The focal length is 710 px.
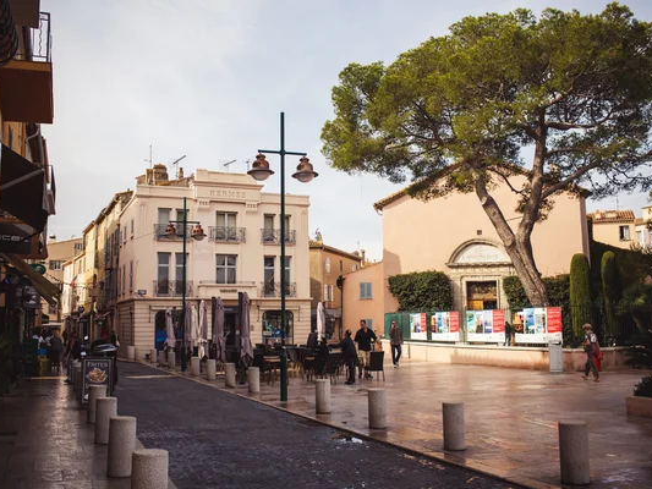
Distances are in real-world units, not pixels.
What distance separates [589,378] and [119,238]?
119ft

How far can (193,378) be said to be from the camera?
23887 mm

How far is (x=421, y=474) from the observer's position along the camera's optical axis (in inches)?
314

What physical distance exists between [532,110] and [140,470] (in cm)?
2008

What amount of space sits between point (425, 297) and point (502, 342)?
463 inches

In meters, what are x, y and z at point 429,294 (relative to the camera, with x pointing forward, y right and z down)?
(37.65, 5.55, 2.64)

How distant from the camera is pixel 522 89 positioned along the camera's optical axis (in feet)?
80.9

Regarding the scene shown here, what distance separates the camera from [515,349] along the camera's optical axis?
25.0 meters

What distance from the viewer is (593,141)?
79.2 ft

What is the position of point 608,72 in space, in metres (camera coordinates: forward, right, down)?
(23.02, 9.23, -5.61)

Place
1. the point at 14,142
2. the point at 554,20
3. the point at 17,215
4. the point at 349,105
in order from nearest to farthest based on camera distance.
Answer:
the point at 17,215, the point at 14,142, the point at 554,20, the point at 349,105

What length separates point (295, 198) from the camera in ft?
152

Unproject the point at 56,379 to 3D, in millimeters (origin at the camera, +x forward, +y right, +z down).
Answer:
(24792, -9423, 4734)

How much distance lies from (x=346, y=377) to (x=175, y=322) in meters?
16.3

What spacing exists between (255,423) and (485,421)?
13.1ft

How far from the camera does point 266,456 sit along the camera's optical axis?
9185 millimetres

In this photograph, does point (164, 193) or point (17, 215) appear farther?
point (164, 193)

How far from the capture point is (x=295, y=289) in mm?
46138

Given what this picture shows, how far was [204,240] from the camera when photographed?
44422 mm

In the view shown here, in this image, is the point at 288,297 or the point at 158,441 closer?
the point at 158,441

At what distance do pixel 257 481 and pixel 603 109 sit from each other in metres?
21.1

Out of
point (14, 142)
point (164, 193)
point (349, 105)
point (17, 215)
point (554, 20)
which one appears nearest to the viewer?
point (17, 215)

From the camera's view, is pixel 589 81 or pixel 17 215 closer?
pixel 17 215
